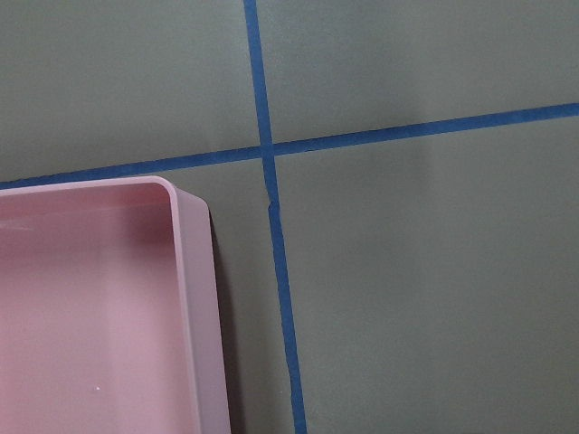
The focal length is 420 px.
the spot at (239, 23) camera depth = 35.0 cm
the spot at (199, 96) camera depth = 35.3 cm
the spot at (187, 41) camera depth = 35.3 cm
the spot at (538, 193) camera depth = 33.6 cm
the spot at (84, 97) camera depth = 36.0 cm
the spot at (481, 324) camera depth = 34.0 cm
